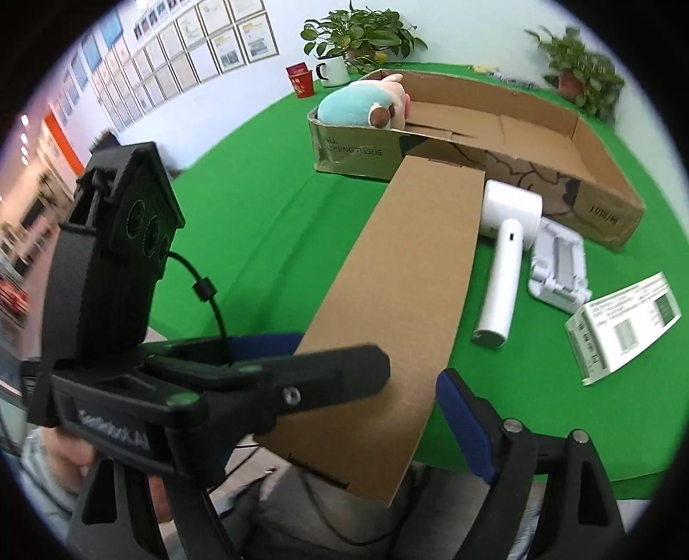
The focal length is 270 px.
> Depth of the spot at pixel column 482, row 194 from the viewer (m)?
approximately 0.185 meters
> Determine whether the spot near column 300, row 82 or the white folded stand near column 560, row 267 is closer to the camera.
the white folded stand
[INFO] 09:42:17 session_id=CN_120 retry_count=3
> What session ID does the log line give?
The session ID in the log line is CN_120.
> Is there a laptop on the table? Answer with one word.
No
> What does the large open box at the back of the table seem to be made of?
It seems to be made of cardboard.
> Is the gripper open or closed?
It is open.
